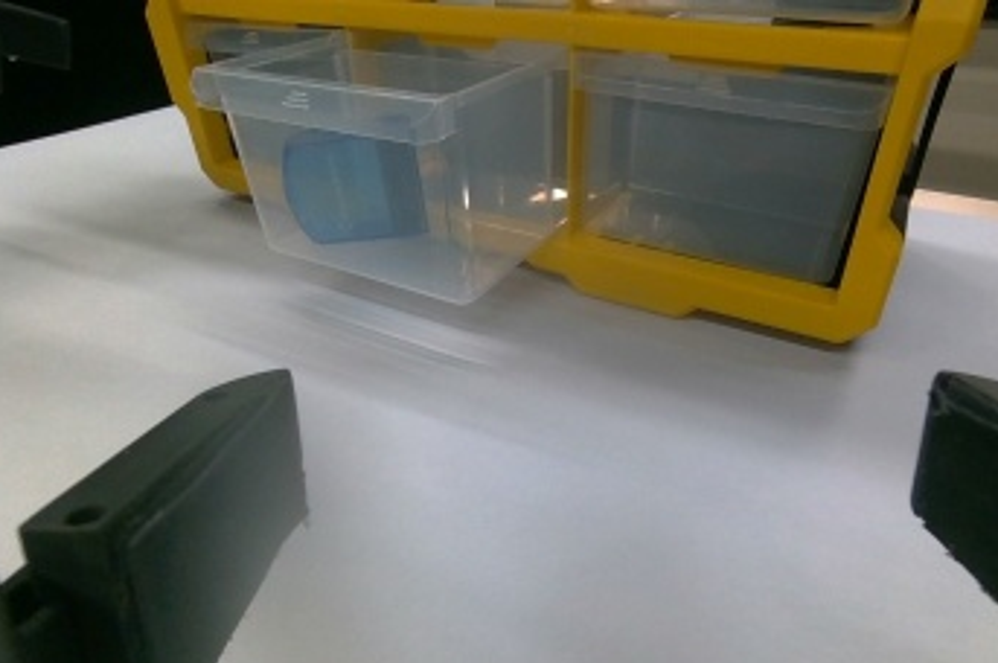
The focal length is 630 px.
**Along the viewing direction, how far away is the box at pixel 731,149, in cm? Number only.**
24.9

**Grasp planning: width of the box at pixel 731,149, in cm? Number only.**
11.0

